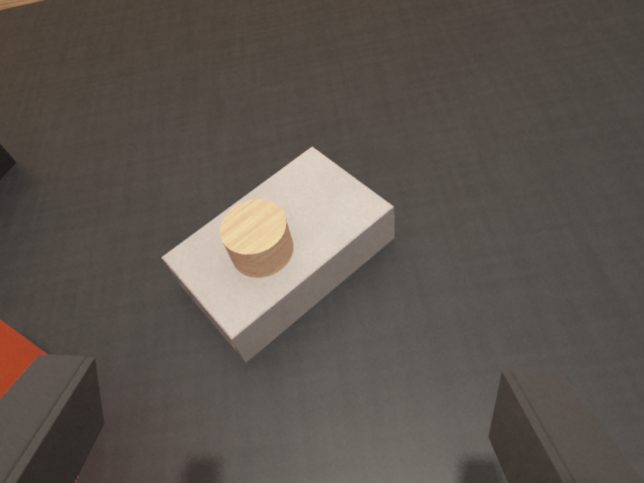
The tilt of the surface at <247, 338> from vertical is 0°.
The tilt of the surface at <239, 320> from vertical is 90°.
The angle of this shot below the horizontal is 55°.
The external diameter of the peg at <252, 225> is 1.0 inches.
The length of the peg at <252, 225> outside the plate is 0.6 inches.
